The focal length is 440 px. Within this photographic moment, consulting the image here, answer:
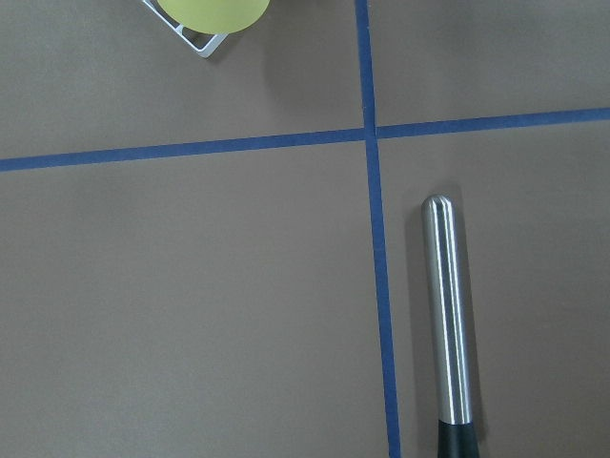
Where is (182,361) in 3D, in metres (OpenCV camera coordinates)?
(-0.102, 0.107, 0.366)

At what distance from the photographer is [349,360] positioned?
1.181ft

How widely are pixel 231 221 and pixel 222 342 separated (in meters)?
0.099

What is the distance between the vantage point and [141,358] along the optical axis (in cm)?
36.8

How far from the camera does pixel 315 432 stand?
0.362m

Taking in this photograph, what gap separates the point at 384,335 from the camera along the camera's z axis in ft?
1.176

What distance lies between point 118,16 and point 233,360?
29.8cm

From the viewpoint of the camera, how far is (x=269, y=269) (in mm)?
362

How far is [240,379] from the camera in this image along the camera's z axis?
14.35 inches

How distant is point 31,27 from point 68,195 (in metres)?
0.143

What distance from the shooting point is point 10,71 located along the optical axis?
0.369 metres

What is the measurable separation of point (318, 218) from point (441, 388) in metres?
0.163

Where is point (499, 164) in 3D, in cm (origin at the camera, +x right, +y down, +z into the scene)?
(15.5, -5.3, 35.2)

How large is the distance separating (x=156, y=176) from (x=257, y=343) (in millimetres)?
160

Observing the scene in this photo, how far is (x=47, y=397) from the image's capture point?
372 mm

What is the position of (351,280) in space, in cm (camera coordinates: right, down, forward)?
(3.7, 3.9, 35.9)

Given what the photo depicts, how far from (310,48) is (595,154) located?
0.241 meters

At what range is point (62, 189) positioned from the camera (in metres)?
0.368
